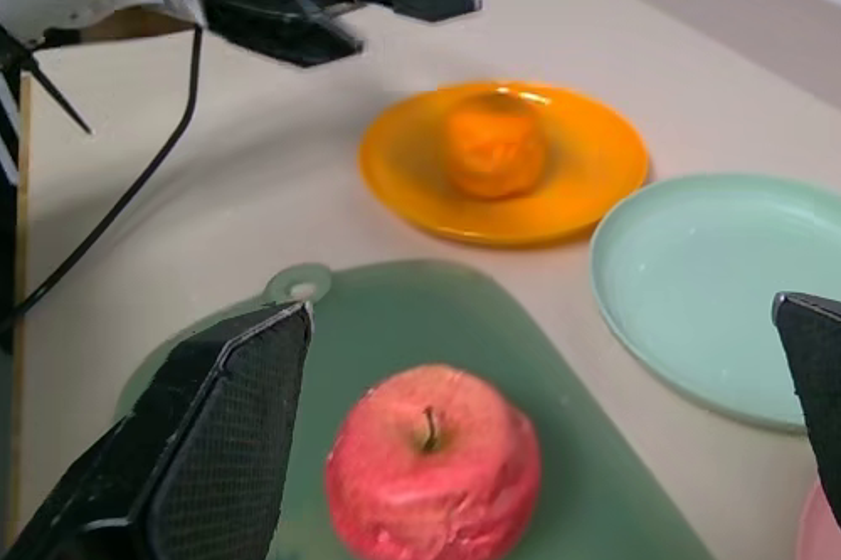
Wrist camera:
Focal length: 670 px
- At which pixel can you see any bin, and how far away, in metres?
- No bin in this image.
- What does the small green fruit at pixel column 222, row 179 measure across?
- Not in this picture.
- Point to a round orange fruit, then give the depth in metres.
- column 495, row 143, 0.412 m
